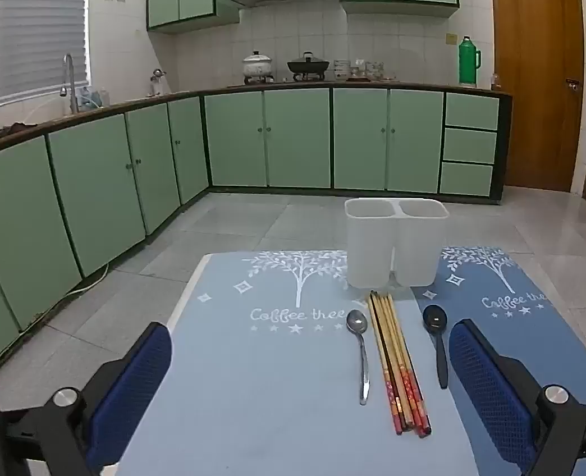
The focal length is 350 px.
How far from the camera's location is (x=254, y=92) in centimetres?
220.0

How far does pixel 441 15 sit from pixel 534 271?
192.5cm

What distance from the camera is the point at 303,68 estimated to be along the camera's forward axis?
2.23 metres

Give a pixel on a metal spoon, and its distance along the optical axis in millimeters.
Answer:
[361,356], 395 millimeters

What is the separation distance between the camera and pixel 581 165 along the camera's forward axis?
216.4 centimetres

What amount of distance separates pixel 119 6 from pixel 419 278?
2.69 meters

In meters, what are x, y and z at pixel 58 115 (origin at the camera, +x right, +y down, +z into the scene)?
(-1.416, -0.710, 1.614)

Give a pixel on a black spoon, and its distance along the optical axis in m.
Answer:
(438, 345), 0.391 m

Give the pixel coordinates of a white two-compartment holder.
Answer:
(395, 244)

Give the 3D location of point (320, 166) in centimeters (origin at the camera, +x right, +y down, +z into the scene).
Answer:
(18.6, -49.1, 232.6)

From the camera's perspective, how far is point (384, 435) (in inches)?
11.56

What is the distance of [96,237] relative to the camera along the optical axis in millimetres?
1471

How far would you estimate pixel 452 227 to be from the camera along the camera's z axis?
185.3 cm

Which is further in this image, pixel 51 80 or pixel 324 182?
pixel 324 182

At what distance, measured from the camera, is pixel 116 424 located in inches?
2.87

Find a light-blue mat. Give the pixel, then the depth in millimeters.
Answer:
(255, 432), 308 millimeters

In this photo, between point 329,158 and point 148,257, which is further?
point 329,158

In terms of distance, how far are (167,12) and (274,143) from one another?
4.634 feet

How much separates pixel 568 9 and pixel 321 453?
334.2 centimetres

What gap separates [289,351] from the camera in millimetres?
414

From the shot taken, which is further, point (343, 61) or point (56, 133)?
point (343, 61)
